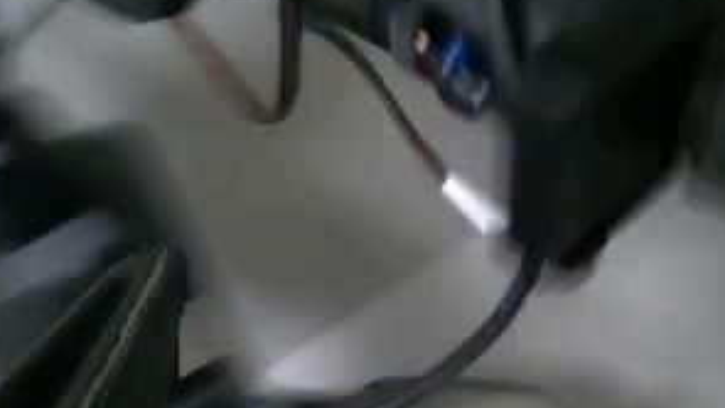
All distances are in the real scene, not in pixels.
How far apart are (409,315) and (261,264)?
19.6 centimetres

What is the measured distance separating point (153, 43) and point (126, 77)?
3.7 centimetres

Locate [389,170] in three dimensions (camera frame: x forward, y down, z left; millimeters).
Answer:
(851, -33, -31)

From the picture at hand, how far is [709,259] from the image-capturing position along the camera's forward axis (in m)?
0.870

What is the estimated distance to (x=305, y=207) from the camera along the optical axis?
0.842 metres

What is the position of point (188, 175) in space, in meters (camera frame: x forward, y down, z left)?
(0.773, -0.024, 0.160)

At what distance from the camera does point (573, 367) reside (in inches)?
33.71

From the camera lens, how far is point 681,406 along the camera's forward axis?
77.6cm

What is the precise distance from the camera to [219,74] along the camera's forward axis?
73.1 centimetres

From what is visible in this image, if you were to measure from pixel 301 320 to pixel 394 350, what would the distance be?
0.114 metres

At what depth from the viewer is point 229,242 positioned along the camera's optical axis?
0.831 meters

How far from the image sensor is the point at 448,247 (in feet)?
3.117

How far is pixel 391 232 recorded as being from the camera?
905 millimetres

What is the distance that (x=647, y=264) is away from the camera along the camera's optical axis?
898 millimetres

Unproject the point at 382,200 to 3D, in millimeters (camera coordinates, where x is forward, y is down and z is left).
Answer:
(874, -2, -23)
